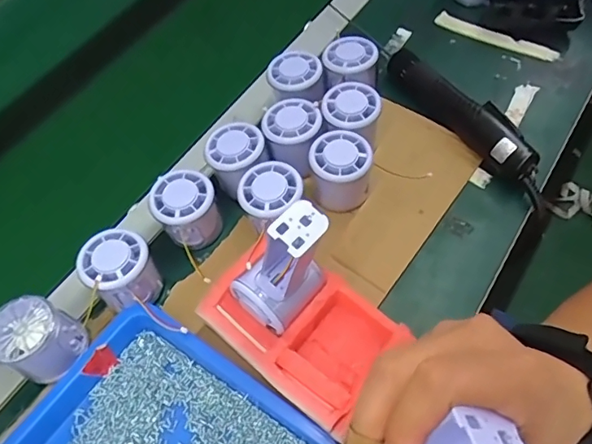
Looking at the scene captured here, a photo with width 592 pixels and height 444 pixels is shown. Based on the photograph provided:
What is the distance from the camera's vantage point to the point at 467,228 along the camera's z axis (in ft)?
1.565

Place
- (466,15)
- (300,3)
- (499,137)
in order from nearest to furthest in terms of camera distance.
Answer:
(499,137), (466,15), (300,3)

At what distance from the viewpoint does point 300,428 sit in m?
0.379

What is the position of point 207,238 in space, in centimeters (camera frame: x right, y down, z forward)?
(-8.3, 1.6, 47.4)

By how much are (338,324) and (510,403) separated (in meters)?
0.232

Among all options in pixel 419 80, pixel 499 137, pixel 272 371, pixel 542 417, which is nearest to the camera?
pixel 542 417

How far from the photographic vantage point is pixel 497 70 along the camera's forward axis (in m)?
0.569

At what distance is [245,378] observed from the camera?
1.301 ft

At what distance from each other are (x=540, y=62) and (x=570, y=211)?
0.878 meters

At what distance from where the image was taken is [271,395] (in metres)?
0.387

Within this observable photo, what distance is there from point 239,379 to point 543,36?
1.653 feet

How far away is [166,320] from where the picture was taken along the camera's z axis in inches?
16.49

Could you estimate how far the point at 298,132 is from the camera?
465 mm

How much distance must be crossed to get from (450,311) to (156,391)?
26.0 cm

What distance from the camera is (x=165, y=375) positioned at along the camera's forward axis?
0.421 metres

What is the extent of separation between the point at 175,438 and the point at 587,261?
1132 mm

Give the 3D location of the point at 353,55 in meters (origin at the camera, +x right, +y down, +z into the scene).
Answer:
(0.059, -0.169, 0.507)

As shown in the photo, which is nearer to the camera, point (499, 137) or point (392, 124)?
point (499, 137)

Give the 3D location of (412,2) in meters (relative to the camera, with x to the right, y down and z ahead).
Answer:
(0.144, -0.270, 0.608)

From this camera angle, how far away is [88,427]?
407 mm

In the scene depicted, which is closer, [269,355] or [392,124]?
[269,355]

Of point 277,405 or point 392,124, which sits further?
point 392,124

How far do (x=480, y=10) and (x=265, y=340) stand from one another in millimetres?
455
